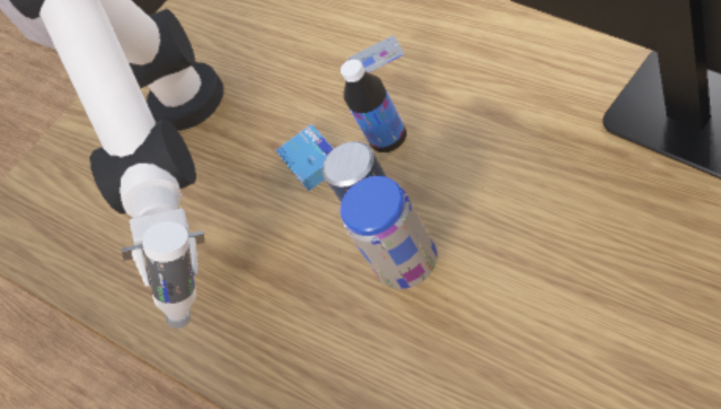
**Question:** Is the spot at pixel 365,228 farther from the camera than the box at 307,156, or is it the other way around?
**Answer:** the box at 307,156

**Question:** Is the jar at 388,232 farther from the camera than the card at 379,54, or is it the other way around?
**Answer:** the card

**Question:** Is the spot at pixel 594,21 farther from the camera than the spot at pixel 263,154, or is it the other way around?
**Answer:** the spot at pixel 263,154

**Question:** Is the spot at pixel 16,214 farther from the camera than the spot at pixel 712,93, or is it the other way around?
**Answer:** the spot at pixel 16,214

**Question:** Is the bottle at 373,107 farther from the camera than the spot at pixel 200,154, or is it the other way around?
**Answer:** the spot at pixel 200,154

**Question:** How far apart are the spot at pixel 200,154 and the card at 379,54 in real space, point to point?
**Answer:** about 1.1 feet

